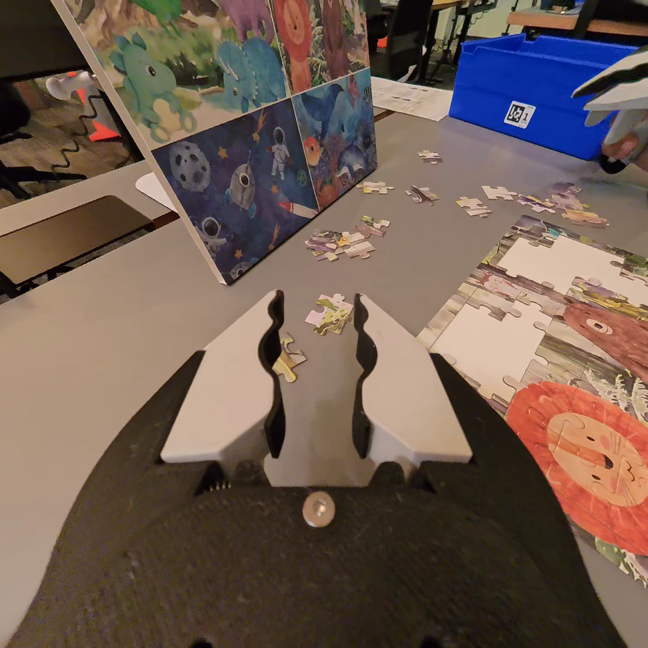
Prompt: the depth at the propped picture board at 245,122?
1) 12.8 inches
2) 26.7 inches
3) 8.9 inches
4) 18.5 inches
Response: 3) 8.9 inches

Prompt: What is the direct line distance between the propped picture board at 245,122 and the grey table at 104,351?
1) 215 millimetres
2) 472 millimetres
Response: 1) 215 millimetres

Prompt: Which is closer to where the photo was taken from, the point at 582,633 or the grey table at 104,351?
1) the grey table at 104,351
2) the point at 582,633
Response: 2) the point at 582,633

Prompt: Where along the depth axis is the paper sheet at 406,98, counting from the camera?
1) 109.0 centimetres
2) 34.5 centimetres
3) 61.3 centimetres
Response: 3) 61.3 centimetres

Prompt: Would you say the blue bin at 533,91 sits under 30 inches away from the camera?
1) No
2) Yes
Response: 2) Yes

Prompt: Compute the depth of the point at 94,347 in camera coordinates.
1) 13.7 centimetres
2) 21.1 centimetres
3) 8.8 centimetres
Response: 2) 21.1 centimetres

